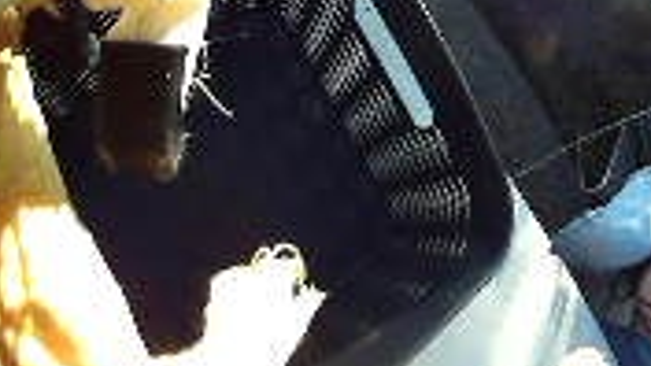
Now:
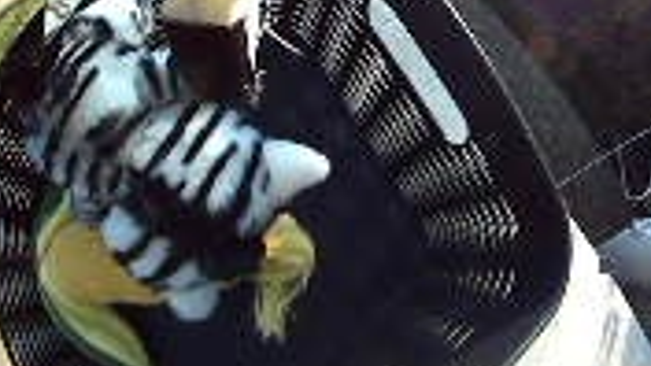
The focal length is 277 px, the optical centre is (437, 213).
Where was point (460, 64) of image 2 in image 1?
[430, 62]
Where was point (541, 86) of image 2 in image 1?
[511, 79]
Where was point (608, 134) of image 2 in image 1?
[570, 129]
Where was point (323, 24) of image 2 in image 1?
[310, 11]
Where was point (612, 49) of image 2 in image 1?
[581, 48]
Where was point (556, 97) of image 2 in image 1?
[524, 91]
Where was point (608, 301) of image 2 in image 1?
[555, 278]
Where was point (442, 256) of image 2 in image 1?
[403, 227]
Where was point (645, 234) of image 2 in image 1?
[595, 223]
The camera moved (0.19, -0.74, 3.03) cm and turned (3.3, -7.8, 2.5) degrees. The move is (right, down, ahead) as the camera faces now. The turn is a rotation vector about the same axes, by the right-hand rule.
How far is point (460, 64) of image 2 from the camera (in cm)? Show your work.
Match in image 1: (430, 62)
Lens distortion: too large to triangulate
Depth ≈ 13.2 cm
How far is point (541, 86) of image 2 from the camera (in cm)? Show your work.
Match in image 1: (511, 79)
Lens distortion: too large to triangulate
Depth ≈ 111.2 cm
